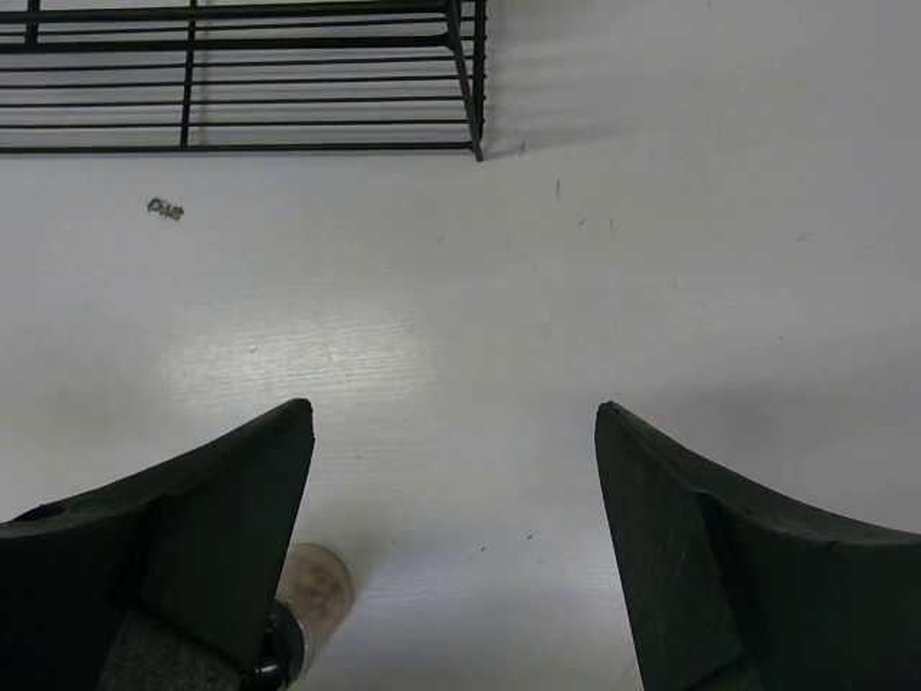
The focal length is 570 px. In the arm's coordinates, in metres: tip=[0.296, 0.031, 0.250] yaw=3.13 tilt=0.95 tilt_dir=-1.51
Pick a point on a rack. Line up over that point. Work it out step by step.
Rack: pixel (384, 75)
Going straight down, the gripper lands at: (503, 395)
Offset right in the picture: about -0.084 m
Offset up in the picture: about 0.225 m
Picture right, in the arm's axes = (cos(yaw), sin(yaw)) = (cos(3.13), sin(3.13)) = (-1.000, 0.012)
Picture up, in the arm's axes = (-sin(yaw), cos(yaw)) = (-0.012, -1.000)
Move = offset right * picture right + offset up * picture up = -0.084 * (-1.000, 0.012) + 0.225 * (-0.012, -1.000) = (0.081, -0.226) m
Goal = tip + move = (0.296, 0.031) + (0.081, -0.226) = (0.377, -0.195) m
Distance to move = sqrt(0.081^2 + (-0.226)^2) = 0.240 m
Lined up before moving (within 0.02 m)? 0.240 >= 0.02, so no
